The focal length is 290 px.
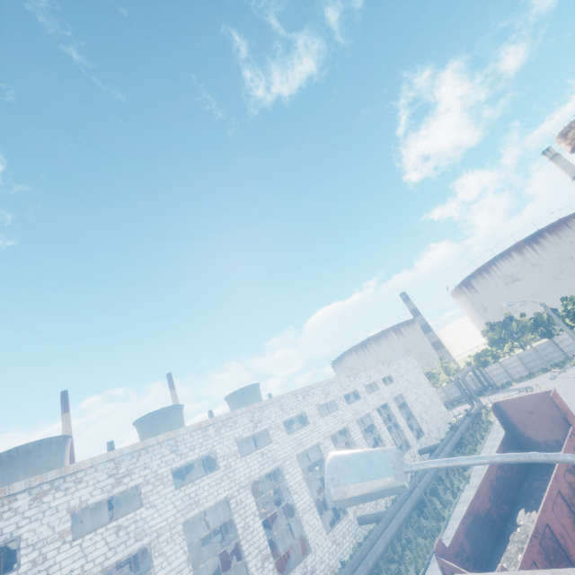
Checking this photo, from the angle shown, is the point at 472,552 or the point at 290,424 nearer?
the point at 472,552

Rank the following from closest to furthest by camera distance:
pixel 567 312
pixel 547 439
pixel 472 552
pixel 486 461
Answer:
pixel 486 461 → pixel 472 552 → pixel 547 439 → pixel 567 312

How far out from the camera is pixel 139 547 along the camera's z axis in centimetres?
1330

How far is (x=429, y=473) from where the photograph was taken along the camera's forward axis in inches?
918

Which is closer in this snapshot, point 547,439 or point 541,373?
point 547,439

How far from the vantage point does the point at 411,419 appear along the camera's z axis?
3525 centimetres

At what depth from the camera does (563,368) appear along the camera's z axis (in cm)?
4178

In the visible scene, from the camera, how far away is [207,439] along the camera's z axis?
1808cm

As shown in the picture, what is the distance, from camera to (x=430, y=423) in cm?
3716

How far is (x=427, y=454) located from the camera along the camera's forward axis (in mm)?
32562

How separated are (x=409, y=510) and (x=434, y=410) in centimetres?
2414

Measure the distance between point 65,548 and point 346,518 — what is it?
1747 cm

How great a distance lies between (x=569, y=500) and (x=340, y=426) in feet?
61.9

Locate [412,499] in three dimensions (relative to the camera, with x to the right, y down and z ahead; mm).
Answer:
(8814, 14943, 20219)

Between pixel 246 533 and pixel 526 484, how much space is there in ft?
46.8

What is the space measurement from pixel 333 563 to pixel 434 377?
53.9 m

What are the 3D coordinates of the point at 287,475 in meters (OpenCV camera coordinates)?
(0.03, 13.19, 20.14)

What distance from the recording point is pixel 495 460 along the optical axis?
2.58 m

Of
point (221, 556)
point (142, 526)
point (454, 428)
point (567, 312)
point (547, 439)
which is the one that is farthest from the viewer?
point (567, 312)

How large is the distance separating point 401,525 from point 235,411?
1269cm

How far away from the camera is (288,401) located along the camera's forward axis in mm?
24188

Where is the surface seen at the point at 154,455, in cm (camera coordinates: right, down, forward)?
(-729, 922, 1582)

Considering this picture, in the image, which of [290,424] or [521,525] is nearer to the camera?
[521,525]
